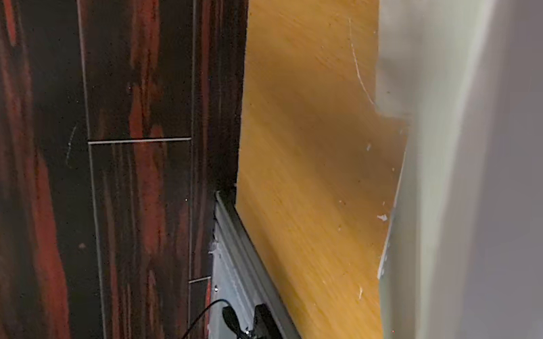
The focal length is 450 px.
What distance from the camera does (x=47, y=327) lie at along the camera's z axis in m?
0.72

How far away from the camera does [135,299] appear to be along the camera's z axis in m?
0.75

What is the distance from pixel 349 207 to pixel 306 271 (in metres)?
0.11

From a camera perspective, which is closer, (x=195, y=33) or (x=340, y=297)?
(x=340, y=297)

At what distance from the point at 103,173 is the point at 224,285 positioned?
20.6cm

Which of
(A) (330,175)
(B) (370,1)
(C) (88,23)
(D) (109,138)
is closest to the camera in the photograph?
(B) (370,1)

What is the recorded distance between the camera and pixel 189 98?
63.6 cm

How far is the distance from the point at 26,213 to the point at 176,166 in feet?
0.55

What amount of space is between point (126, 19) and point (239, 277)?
12.07 inches

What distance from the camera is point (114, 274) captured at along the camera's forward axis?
2.354 ft

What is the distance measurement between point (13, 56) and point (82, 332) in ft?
1.21

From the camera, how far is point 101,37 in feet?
1.90

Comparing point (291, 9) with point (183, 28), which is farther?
point (183, 28)

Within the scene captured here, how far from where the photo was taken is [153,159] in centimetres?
66.0

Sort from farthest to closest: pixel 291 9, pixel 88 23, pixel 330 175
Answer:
1. pixel 88 23
2. pixel 291 9
3. pixel 330 175

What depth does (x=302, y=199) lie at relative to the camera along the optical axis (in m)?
0.41

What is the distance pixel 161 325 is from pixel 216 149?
0.943 ft

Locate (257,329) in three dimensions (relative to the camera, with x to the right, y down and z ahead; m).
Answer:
(-0.009, 0.163, 0.520)

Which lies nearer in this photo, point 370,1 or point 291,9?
point 370,1

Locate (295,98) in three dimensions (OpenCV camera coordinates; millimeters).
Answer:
(24, -57, 407)

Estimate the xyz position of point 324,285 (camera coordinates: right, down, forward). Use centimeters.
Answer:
(4.6, 9.0, 38.1)

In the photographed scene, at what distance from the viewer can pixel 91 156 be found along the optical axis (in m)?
0.64

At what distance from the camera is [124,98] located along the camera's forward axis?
2.017 feet
